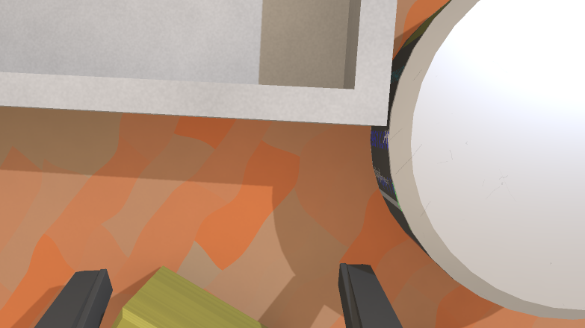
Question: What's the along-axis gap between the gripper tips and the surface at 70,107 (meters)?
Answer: 0.008 meters.

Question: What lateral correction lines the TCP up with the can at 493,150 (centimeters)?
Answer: Right 6.2 centimeters.

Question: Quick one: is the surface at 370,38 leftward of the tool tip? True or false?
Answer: False.

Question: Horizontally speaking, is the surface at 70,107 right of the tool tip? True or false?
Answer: False.

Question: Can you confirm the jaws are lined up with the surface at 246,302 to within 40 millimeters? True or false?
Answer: True.

